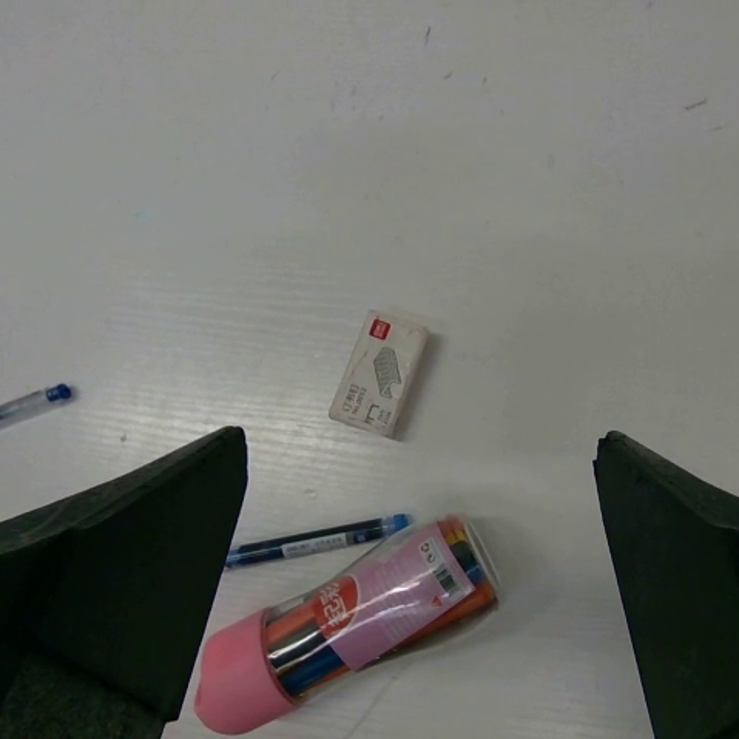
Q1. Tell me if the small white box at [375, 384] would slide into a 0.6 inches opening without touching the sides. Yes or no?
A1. No

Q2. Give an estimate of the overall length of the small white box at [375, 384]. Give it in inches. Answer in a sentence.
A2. At full length, the small white box at [375, 384] measures close to 2.1 inches.

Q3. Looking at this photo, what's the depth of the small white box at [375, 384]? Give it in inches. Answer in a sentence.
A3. From the viewpoint of this photo, the small white box at [375, 384] is 10.9 inches away.

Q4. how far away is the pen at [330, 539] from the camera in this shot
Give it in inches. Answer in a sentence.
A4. In this image, the depth of the pen at [330, 539] is roughly 10.7 inches.

